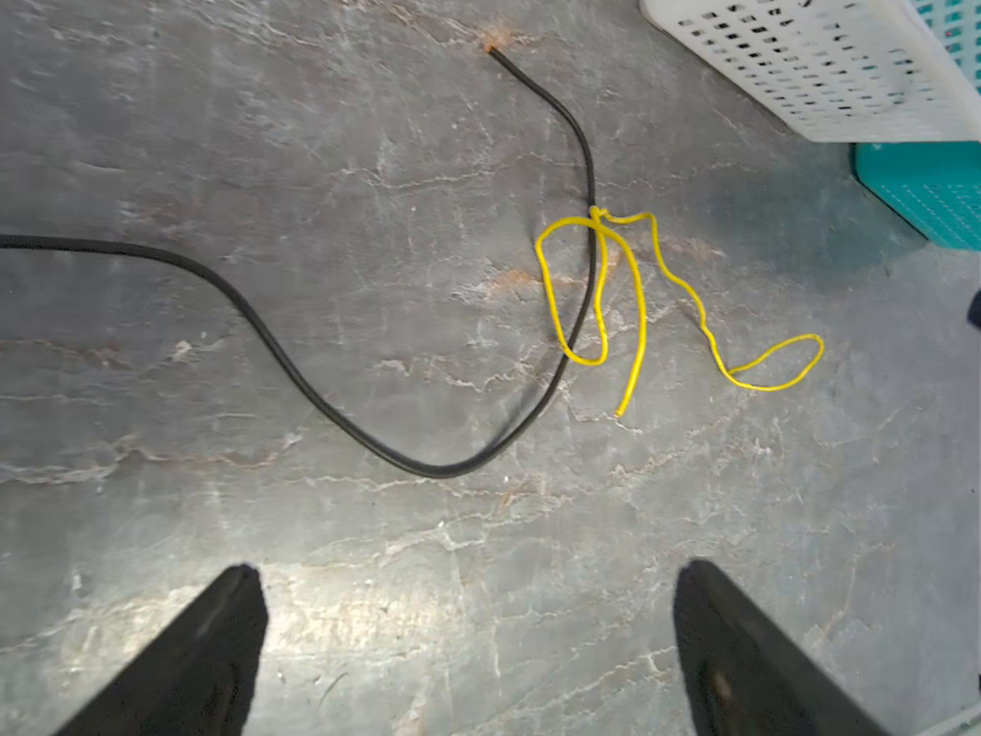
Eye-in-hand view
**Question:** Euclidean distance, fingertips → the white basket at <857, 77> in centimetres? Answer in a sentence.
**Answer:** It's 31.3 centimetres.

